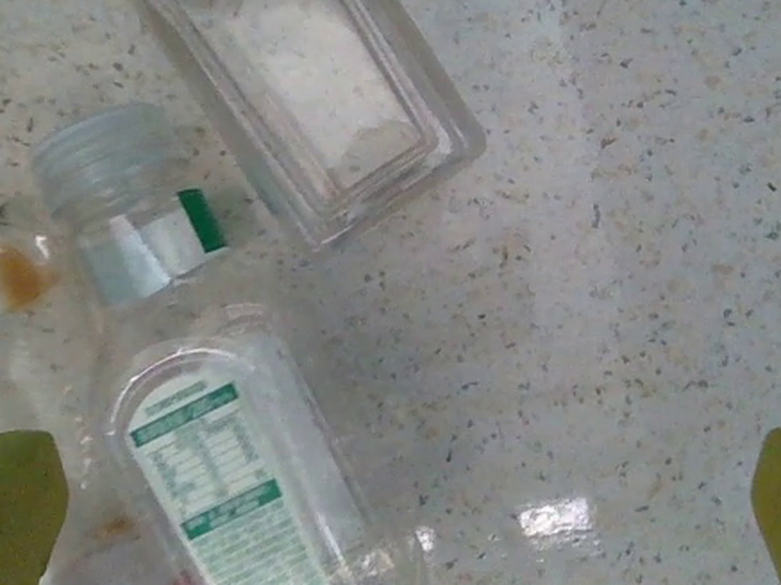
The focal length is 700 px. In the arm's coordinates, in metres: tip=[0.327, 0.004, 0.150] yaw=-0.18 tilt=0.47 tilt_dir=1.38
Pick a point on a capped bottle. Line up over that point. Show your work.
Capped bottle: pixel (206, 449)
Where the gripper would land: (401, 313)
Offset right in the picture: about -0.048 m
Offset up in the picture: about -0.024 m
Picture right, in the arm's axes = (cos(yaw), sin(yaw)) = (cos(-0.18), sin(-0.18)) = (0.984, -0.179)
Picture up, in the arm's axes = (-sin(yaw), cos(yaw)) = (0.179, 0.984)
Move = offset right * picture right + offset up * picture up = -0.048 * (0.984, -0.179) + (-0.024) * (0.179, 0.984) = (-0.052, -0.015) m
Goal = tip + move = (0.327, 0.004) + (-0.052, -0.015) = (0.275, -0.011) m
Distance to move = sqrt((-0.052)^2 + (-0.015)^2) = 0.054 m
Lined up before the move (within 0.02 m)? 0.054 >= 0.02, so no
